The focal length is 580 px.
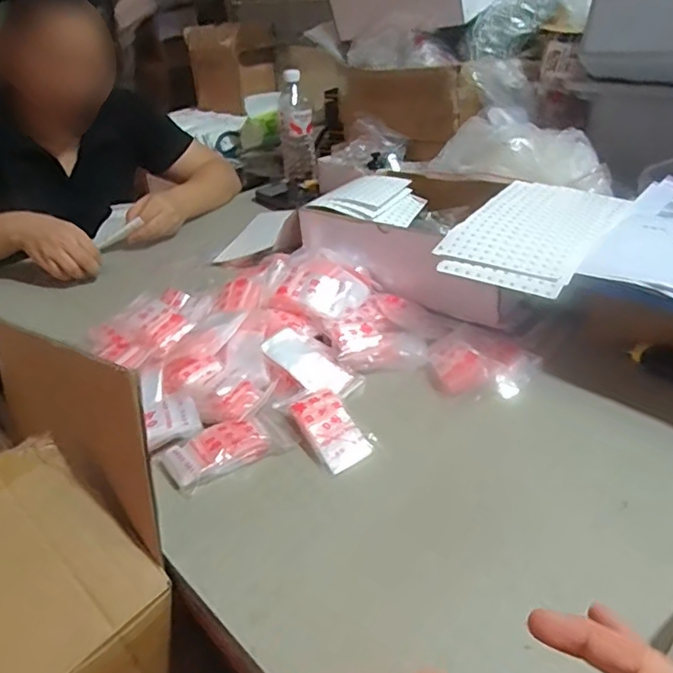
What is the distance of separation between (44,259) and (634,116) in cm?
84.4

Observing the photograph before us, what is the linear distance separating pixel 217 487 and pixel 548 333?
39.5cm

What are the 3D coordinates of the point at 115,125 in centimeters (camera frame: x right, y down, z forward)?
(-40.8, -38.8, 107.4)

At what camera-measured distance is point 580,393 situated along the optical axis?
565mm

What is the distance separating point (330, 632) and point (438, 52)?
2.890ft

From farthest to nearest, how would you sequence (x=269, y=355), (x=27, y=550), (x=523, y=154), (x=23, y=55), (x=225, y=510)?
1. (x=23, y=55)
2. (x=523, y=154)
3. (x=269, y=355)
4. (x=225, y=510)
5. (x=27, y=550)

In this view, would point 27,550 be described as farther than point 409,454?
No

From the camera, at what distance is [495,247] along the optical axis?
60.2 centimetres

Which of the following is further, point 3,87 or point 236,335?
point 3,87

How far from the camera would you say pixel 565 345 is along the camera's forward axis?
2.104ft

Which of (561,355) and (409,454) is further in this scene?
(561,355)

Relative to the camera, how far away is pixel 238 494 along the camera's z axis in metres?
0.493

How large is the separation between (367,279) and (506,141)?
0.877 feet

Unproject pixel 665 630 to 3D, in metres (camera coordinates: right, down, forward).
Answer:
(0.207, 0.186, 0.367)

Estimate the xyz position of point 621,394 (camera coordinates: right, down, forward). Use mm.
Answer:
(287, 59, 587)

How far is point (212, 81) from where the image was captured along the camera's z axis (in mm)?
1546

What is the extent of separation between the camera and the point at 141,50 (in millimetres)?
2389

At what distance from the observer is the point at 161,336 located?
634mm

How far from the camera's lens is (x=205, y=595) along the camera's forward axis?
0.403 meters

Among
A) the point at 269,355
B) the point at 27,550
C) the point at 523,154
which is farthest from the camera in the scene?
the point at 523,154

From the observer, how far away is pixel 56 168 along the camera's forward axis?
1074mm

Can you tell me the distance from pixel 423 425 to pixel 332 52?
32.73 inches

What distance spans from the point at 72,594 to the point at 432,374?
1.206 feet
